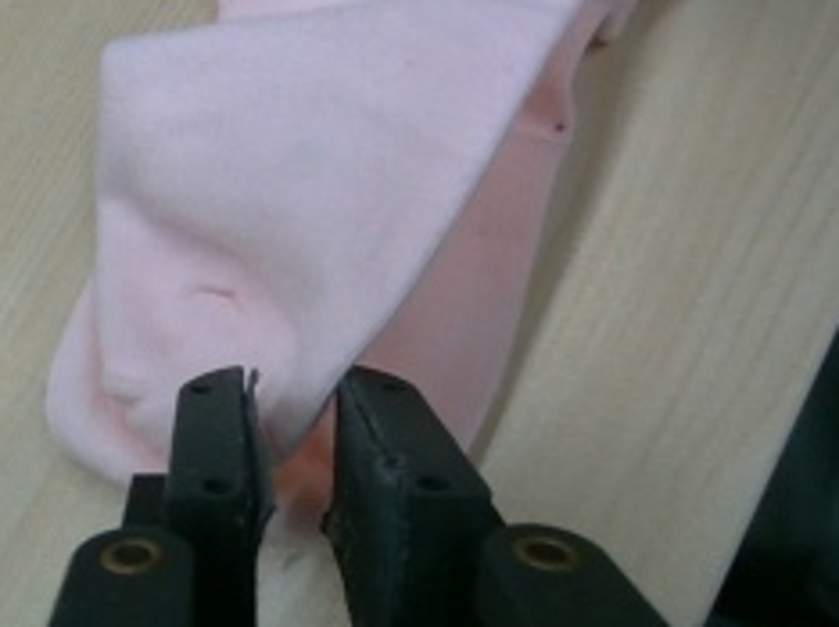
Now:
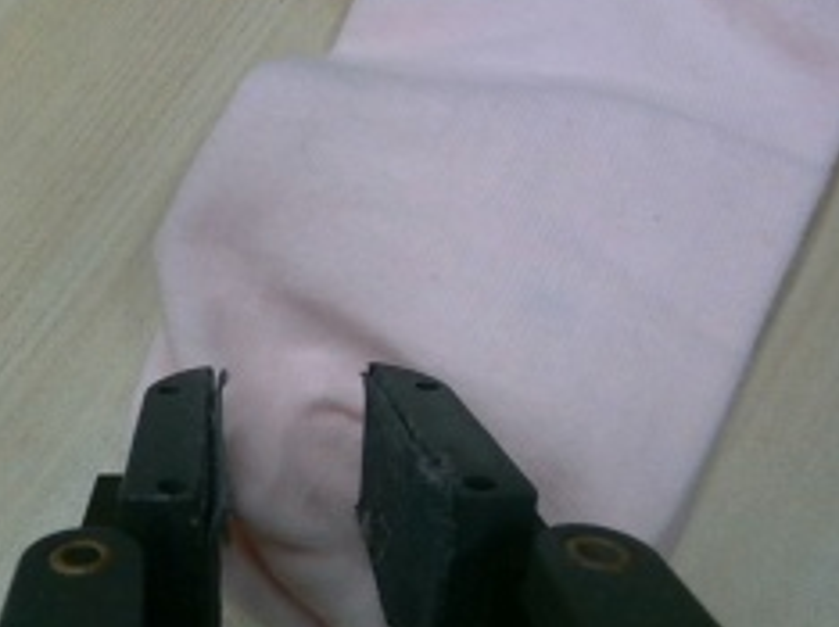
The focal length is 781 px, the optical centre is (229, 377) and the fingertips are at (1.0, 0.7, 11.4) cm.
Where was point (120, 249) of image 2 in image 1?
[43, 267]
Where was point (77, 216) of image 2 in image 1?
[9, 245]
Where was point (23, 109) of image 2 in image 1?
out of view
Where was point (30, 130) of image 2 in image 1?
out of view
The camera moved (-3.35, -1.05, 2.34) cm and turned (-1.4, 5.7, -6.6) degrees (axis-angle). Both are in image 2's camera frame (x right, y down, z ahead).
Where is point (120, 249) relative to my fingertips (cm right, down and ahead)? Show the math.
In image 1: (43, 267)
Lens distortion: small
Corrected for the turn = (43, 267) rotated by (1.4, -5.7, 6.6) degrees = (-27, 218)
Parallax in x = -27 - 120 = -147 px
Pixels from centre = -27 - 229 = -256 px
Depth = (focal length * move right - pixels from centre * move ahead) / parallax = (781 * (-3.35) - (-256) * 2.34) / (-147) = (-2616.35 - (-599.04)) / (-147) = -2017.31 / (-147) = 13.7 cm
Right of the camera = (x - centre x) * depth / focal length = (120 - 229) * 13.7 / 781 = -1.9 cm
Down from the camera = (y - centre y) * depth / focal length = (249 - 377) * 13.7 / 781 = -2.2 cm
From the fingertips = (right, down, depth) - fingertips = (-1.9, -2.2, 13.7) - (1.0, 0.7, 11.4) = (-2.9, -2.9, 2.3) cm
Between the fingers? no
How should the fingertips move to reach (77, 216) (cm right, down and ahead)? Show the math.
In image 1: (9, 245)
Lens distortion: small
Corrected for the turn = (9, 245) rotated by (1.4, -5.7, 6.6) degrees = (-60, 191)
Parallax in x = -60 - 77 = -137 px
Pixels from centre = -60 - 229 = -289 px
Depth = (focal length * move right - pixels from centre * move ahead) / parallax = (781 * (-3.35) - (-289) * 2.34) / (-137) = (-2616.35 - (-676.26)) / (-137) = -1940.09 / (-137) = 14.2 cm
Right of the camera = (x - centre x) * depth / focal length = (77 - 229) * 14.2 / 781 = -2.8 cm
Down from the camera = (y - centre y) * depth / focal length = (216 - 377) * 14.2 / 781 = -2.9 cm
From the fingertips = (right, down, depth) - fingertips = (-2.8, -2.9, 14.2) - (1.0, 0.7, 11.4) = (-3.8, -3.6, 2.8) cm
Between the fingers? no
